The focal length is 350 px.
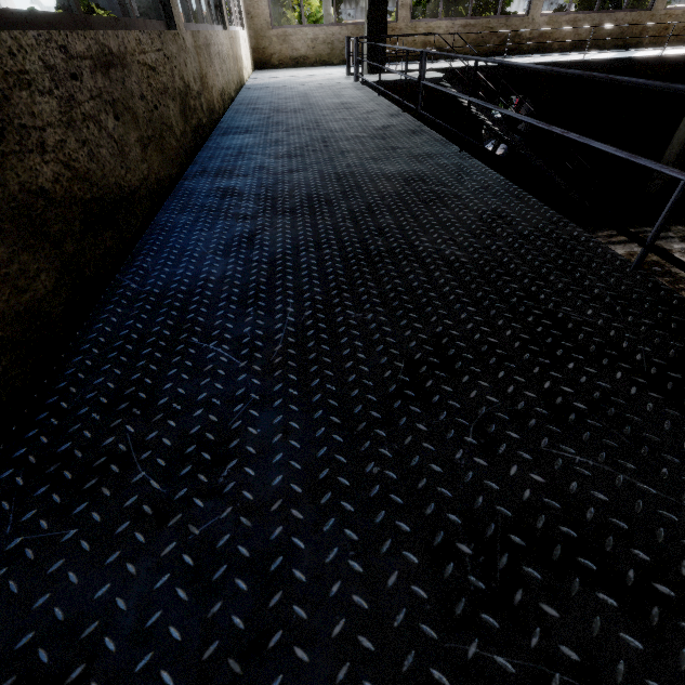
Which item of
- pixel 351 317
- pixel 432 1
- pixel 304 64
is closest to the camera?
pixel 351 317

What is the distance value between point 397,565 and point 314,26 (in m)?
13.6

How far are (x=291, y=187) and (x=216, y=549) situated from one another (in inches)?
96.8

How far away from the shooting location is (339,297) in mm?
1533

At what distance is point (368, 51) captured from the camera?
8310mm

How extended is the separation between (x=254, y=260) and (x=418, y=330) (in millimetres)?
963

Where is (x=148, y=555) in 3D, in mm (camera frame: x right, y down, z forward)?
(-445, 490, 795)

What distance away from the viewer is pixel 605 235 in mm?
10501

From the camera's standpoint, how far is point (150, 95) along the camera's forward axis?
2455 millimetres

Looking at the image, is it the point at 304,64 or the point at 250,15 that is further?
the point at 304,64

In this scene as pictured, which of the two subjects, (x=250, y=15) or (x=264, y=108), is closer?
(x=264, y=108)

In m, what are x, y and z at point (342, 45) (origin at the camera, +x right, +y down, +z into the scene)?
(0.00, -8.99, 10.54)

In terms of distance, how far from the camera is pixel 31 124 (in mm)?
1301

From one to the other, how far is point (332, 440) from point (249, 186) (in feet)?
7.69

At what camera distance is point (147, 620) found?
0.71 meters

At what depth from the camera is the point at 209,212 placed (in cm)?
232

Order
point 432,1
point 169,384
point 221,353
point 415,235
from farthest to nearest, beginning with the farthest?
point 432,1, point 415,235, point 221,353, point 169,384

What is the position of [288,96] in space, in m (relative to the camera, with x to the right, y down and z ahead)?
(-0.96, -4.38, 6.19)

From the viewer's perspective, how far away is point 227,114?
5099mm

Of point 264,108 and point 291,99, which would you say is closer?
point 264,108

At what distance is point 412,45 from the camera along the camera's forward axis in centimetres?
1075

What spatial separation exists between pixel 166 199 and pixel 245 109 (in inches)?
149

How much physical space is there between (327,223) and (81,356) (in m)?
1.43
